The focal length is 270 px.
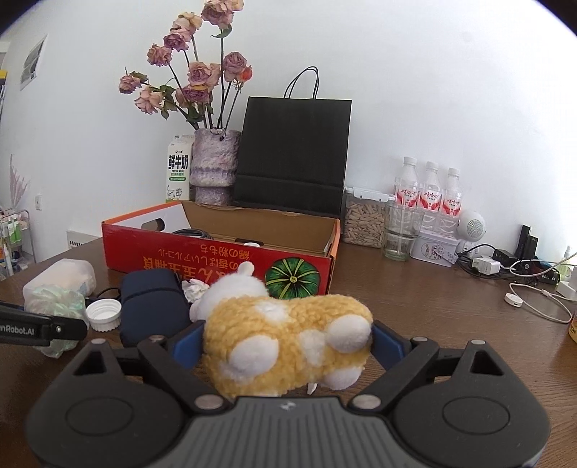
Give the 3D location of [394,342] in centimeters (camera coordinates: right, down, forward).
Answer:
(4.3, 3.4, 10.1)

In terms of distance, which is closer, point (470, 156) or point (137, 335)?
point (137, 335)

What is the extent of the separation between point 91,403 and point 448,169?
0.727m

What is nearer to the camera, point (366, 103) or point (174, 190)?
point (366, 103)

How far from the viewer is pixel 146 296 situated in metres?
0.226

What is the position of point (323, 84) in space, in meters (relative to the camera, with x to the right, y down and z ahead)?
(0.088, -0.453, 0.579)

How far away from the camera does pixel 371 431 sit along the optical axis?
4.4 centimetres

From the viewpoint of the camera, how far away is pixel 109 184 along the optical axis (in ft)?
2.702

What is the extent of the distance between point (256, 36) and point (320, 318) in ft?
2.647

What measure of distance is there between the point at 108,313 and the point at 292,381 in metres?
0.202

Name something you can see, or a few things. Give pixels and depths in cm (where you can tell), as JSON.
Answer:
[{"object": "glass", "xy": [400, 234]}, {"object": "yellow-and-white plush sheep", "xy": [285, 346], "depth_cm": 10.9}, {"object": "seed jar", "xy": [364, 223], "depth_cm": 56.5}]

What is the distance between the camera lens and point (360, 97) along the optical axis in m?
0.571

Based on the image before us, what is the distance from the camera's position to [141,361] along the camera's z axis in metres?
0.075

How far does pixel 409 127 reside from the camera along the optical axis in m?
0.565

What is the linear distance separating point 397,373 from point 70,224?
1.397m

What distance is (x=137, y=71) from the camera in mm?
661

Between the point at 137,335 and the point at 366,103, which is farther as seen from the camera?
the point at 366,103

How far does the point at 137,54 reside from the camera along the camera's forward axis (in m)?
0.638
